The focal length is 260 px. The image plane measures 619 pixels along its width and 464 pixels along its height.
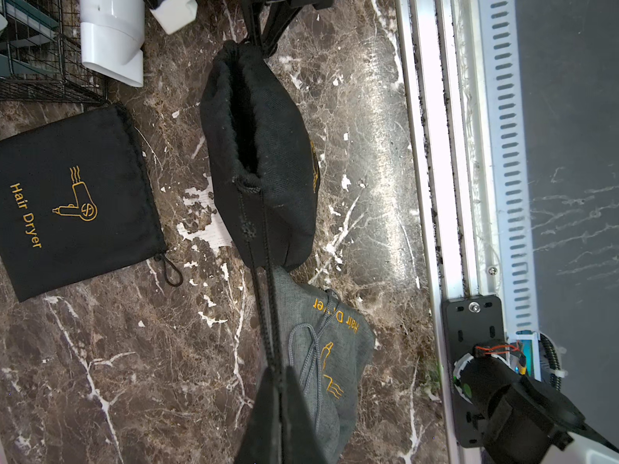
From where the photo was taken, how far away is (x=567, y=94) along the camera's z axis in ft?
1.157

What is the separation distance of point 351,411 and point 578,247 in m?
0.348

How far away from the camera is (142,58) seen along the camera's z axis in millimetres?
320

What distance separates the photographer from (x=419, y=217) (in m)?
0.362

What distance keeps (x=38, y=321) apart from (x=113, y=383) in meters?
0.147

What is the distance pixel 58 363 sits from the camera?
35.9 centimetres

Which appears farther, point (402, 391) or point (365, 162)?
point (402, 391)

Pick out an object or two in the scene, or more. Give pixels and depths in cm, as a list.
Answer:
- white hair dryer (112, 43): 26.9 cm

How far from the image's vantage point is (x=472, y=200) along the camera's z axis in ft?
1.178

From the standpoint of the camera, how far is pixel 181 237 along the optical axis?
34.8 centimetres

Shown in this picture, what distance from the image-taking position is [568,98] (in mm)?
353

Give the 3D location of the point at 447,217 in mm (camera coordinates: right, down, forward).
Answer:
(176, -17, 365)

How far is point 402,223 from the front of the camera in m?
0.362

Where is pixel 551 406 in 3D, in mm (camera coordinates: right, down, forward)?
(220, 150, 269)

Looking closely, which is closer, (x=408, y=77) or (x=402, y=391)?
(x=408, y=77)

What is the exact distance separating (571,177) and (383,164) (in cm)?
22.7

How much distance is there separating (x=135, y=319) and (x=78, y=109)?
290mm

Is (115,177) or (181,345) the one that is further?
(181,345)
